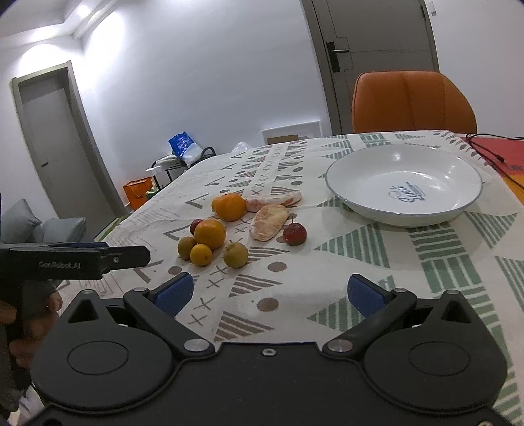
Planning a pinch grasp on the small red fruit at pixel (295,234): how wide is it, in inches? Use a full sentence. Edge to edge, the small red fruit at pixel (295,234) spans 1.0 inches.
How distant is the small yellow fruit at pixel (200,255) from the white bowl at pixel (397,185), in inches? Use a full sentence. Taking depth into account, the white bowl at pixel (397,185) and the small yellow fruit at pixel (200,255) are 10.7 inches apart.
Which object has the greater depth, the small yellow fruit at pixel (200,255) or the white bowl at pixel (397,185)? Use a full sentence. Out of the small yellow fruit at pixel (200,255) and the white bowl at pixel (397,185), the one further from the camera is the white bowl.
